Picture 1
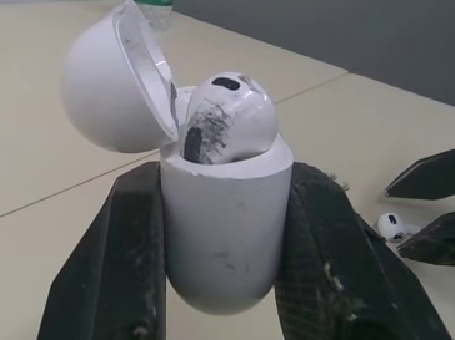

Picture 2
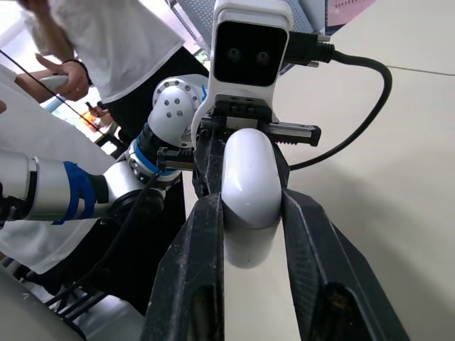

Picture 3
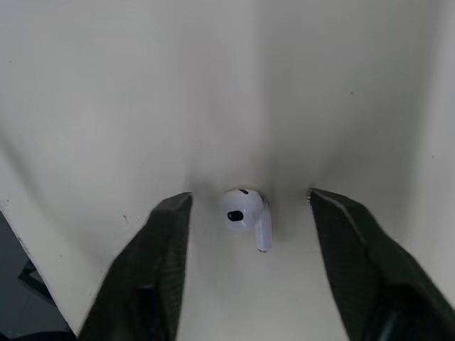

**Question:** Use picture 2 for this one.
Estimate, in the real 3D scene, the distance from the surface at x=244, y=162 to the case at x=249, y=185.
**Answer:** 1 cm

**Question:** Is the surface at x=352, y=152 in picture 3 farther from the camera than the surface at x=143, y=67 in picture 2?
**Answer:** no

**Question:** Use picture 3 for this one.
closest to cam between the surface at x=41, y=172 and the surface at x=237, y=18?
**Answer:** the surface at x=237, y=18

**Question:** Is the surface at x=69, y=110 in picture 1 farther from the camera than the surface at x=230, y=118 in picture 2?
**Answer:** no

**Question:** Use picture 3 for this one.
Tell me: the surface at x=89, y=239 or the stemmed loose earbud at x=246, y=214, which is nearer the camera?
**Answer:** the stemmed loose earbud at x=246, y=214

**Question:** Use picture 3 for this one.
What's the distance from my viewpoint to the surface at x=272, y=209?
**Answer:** 10 cm

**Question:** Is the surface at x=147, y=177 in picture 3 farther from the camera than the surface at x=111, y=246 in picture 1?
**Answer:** yes

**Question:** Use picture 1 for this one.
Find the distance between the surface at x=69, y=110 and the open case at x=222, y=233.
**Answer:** 3 cm

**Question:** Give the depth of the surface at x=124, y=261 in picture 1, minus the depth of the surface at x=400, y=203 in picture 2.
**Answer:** -19 cm

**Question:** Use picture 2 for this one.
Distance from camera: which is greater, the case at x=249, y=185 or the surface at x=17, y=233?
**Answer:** the surface at x=17, y=233

